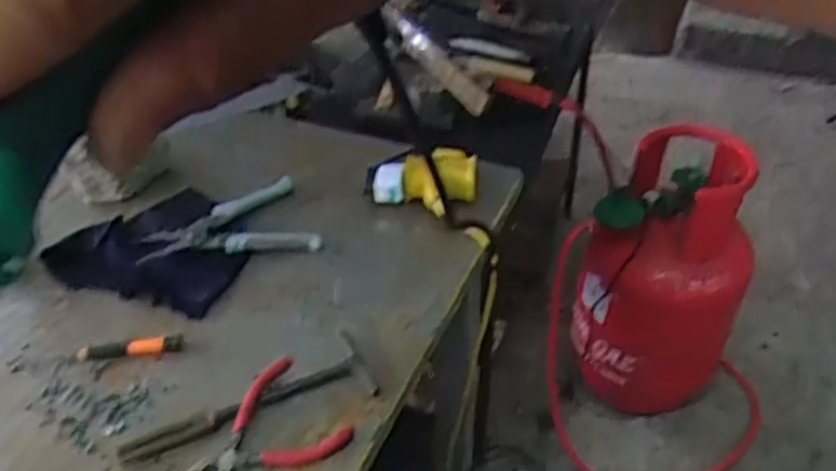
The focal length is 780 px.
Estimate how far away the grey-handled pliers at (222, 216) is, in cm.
85.7
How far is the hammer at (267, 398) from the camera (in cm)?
68.0
